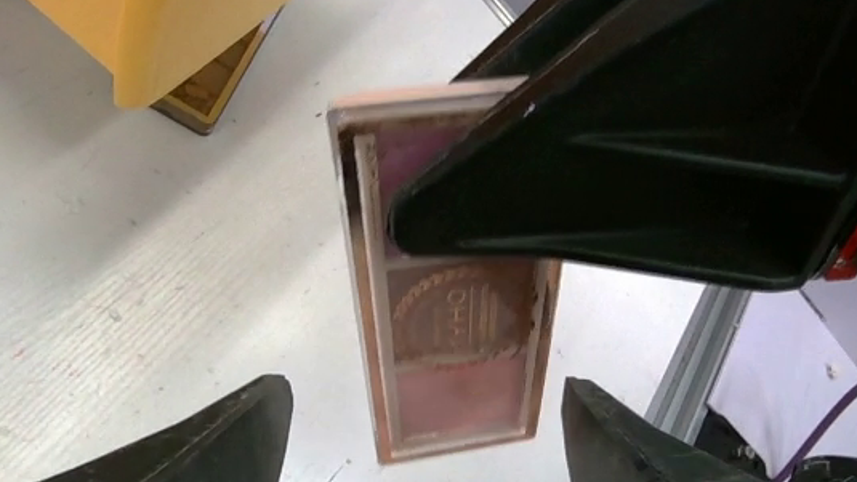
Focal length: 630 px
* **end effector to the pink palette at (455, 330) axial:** 0.8 centimetres
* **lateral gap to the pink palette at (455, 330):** Right by 0.7 centimetres
